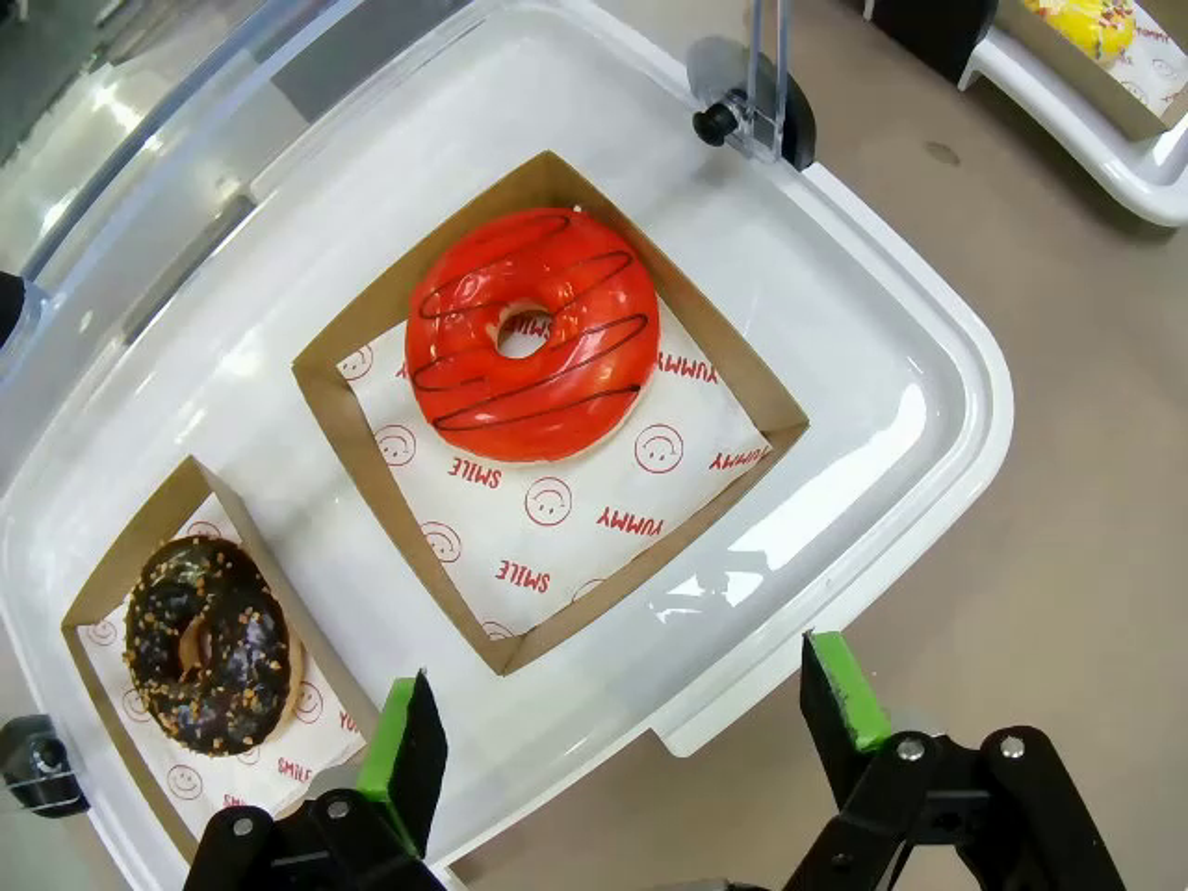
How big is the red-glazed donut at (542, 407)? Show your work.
Physical size ≈ 8.8 cm
Edge pixels: (407, 335), (658, 335)
Size in the image = 658 − 407 = 251 px
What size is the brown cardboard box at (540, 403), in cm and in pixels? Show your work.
Physical size ≈ 13.8 cm
Edge pixels: (388, 531), (689, 280)
Size in the image = √((689 − 388)² + (531 − 280)²) = 392 px
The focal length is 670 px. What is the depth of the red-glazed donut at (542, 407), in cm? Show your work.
Depth = focal length × physical size ÷ size in the image = 670 × 8.8 ÷ 251 = 23.5 cm
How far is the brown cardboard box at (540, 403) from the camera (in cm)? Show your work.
Depth = focal length × physical size ÷ size in the image = 670 × 13.8 ÷ 392 = 23.6 cm
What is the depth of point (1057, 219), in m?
0.237
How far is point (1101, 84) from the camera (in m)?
0.208
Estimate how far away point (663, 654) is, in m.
0.229
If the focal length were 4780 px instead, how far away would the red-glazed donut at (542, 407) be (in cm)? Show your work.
Depth = focal length × physical size ÷ size in the image = 4780 × 8.8 ÷ 251 = 167.6 cm
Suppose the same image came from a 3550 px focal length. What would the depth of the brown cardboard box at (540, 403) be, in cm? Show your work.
Depth = focal length × physical size ÷ size in the image = 3550 × 13.8 ÷ 392 = 125.0 cm
